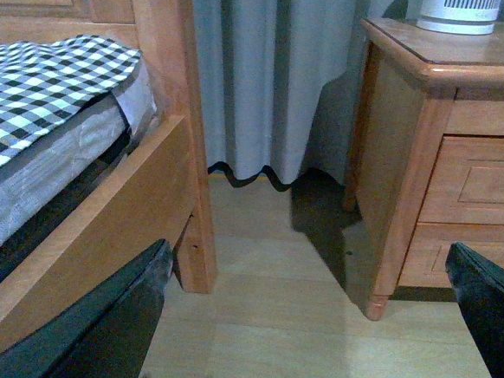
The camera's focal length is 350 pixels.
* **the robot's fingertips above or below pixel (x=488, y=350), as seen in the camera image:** Above.
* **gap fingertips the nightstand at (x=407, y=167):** 40 centimeters.
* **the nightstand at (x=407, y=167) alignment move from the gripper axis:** Right 17 centimeters / down 14 centimeters.
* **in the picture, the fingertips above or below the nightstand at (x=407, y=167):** Below.
